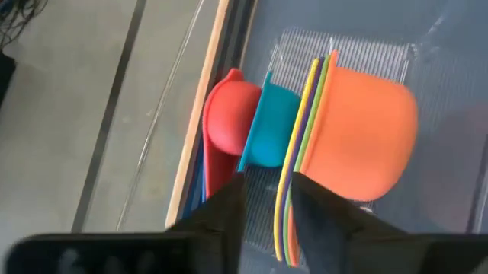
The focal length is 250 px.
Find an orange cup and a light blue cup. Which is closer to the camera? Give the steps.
Orange cup: pixel (361, 141), depth: about 13.9 cm
Light blue cup: pixel (275, 116), depth: about 16.4 cm
Depths: 13.9 < 16.4
Closer: orange cup
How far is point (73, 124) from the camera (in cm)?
137.8
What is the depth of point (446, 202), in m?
0.175
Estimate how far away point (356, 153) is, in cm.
14.0
